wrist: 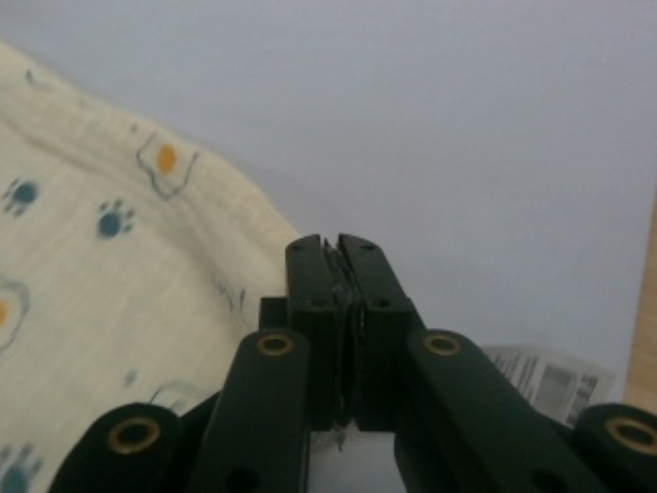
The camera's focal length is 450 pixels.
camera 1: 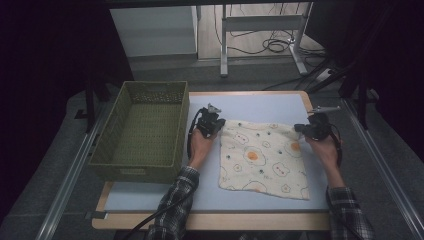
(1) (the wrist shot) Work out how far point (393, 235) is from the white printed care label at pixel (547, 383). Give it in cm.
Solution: About 6.7 cm
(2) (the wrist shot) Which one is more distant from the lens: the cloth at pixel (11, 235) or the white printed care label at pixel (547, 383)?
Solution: The cloth
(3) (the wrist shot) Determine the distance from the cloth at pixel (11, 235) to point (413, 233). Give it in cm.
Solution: About 15.0 cm
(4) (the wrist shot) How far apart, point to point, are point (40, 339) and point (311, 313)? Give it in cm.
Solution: About 10.4 cm
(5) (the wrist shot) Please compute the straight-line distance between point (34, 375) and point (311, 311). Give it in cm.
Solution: About 9.9 cm
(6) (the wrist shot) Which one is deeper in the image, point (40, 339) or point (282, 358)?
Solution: Point (40, 339)
